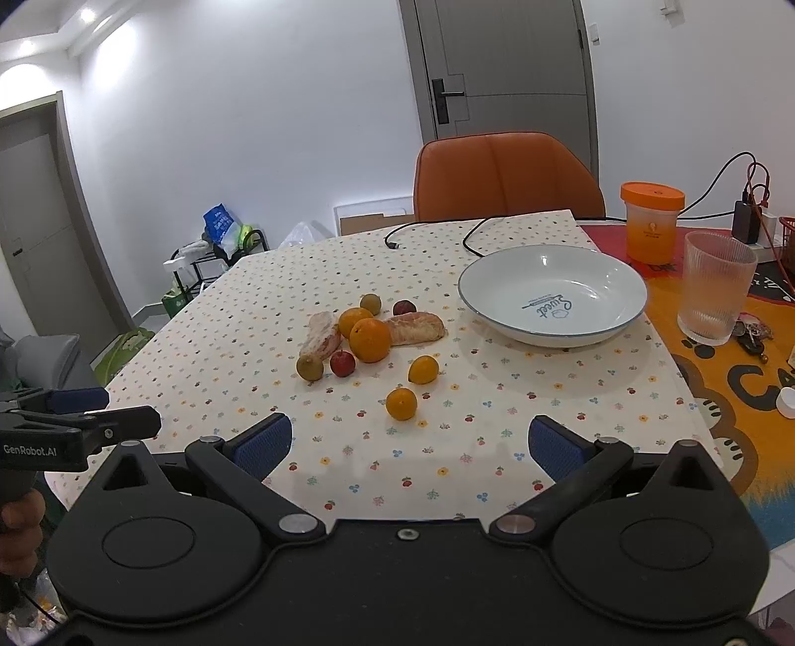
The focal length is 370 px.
(1) dist the white bowl at (545,294) to the orange-lidded cup at (655,207)?
[A] 21.0 cm [B] 10.9 cm
Solution: A
(2) What width must the gripper clear to close on the small orange at (371,339)?
[A] 3.9 cm [B] 1.1 cm [C] 7.4 cm [D] 2.0 cm
Solution: A
(3) What's the straight distance from the yellow fruit at (401,402) over to the small orange at (371,339)?
[A] 8.2 cm [B] 4.9 cm
Solution: A
(4) What's the depth of the small orange at (371,339) in this frame?
[A] 34.0 cm [B] 19.1 cm [C] 10.7 cm
Solution: A
